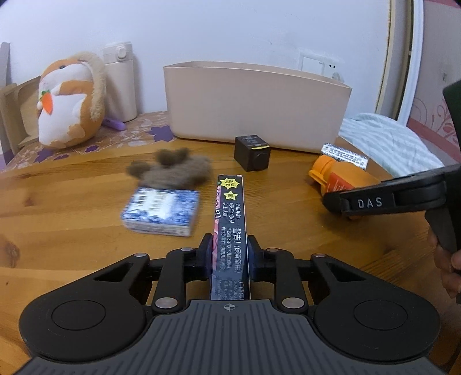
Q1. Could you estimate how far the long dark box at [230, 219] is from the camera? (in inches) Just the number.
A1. 6.1

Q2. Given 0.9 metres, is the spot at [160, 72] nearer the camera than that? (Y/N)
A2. Y.

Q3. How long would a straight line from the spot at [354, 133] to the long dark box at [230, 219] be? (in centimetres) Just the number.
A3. 44.2

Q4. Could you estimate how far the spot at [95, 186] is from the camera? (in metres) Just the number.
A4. 0.227

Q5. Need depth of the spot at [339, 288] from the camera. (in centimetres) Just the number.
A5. 6.4

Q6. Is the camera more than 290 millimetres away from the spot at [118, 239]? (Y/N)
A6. N.

